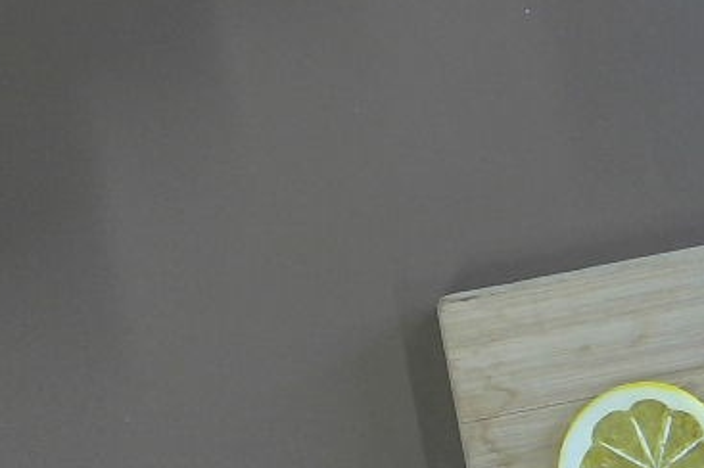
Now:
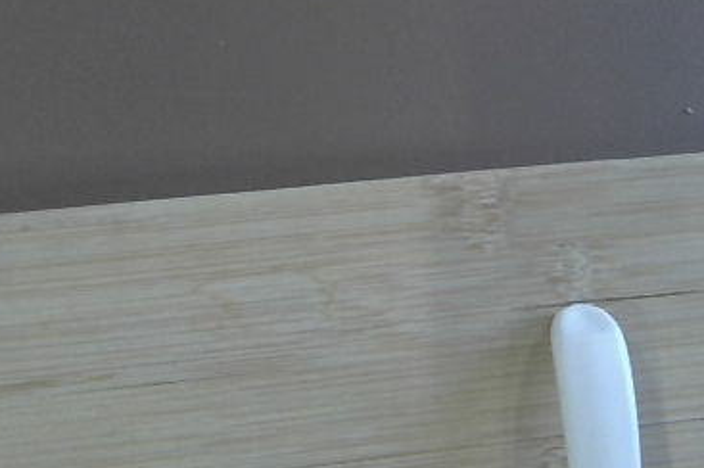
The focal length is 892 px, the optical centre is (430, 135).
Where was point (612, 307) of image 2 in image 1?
out of view
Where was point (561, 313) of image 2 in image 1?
out of view
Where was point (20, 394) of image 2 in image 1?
out of view
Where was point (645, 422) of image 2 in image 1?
out of view
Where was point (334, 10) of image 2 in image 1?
out of view
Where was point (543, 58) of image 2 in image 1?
out of view
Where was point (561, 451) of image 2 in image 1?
out of view
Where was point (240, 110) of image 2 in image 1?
out of view
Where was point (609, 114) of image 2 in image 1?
out of view
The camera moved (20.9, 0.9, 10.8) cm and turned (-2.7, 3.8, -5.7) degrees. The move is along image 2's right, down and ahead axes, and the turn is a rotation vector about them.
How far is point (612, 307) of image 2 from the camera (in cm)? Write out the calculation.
In image 1: out of view, so can't triangulate
Estimated depth ≈ 21.6 cm
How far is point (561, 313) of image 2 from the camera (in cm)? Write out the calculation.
In image 1: out of view, so can't triangulate
Estimated depth ≈ 21.1 cm
